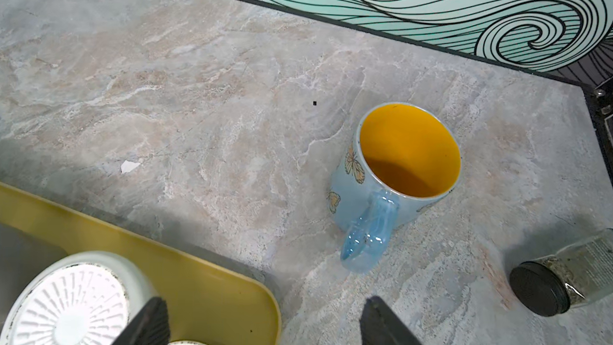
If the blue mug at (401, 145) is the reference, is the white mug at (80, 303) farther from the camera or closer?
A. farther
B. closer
B. closer
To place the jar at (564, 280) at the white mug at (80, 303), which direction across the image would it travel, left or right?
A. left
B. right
A. left
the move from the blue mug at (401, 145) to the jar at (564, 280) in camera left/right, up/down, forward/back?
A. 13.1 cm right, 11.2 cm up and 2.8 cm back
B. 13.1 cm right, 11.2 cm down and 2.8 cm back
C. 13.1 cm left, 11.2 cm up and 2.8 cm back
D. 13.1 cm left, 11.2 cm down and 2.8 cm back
B. 13.1 cm right, 11.2 cm down and 2.8 cm back
